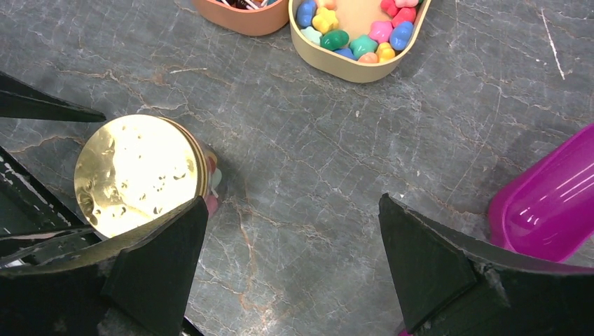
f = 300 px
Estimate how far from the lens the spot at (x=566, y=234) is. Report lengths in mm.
Roughly 220mm.
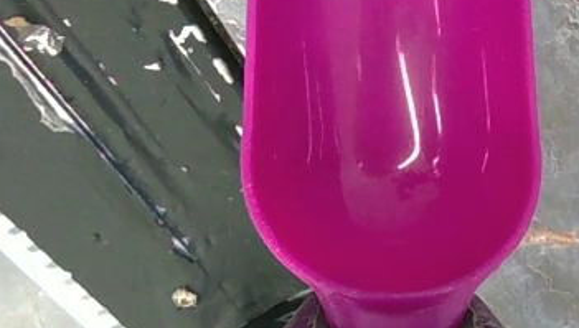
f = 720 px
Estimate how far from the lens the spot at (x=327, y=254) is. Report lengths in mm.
Roughly 130mm.
